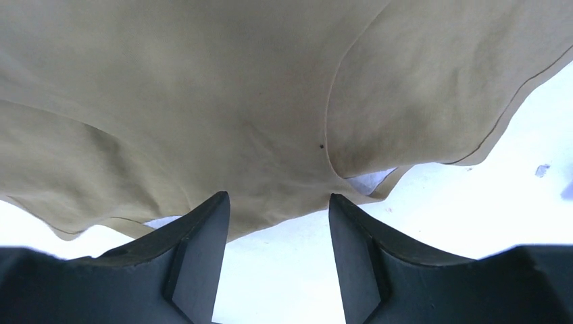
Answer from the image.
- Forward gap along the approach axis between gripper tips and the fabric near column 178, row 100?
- 2.4 centimeters
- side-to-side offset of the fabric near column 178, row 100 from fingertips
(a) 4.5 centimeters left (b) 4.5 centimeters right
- a
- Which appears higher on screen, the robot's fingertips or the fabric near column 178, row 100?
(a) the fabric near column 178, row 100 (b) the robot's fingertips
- a
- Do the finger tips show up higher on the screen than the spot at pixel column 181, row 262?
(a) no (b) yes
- b
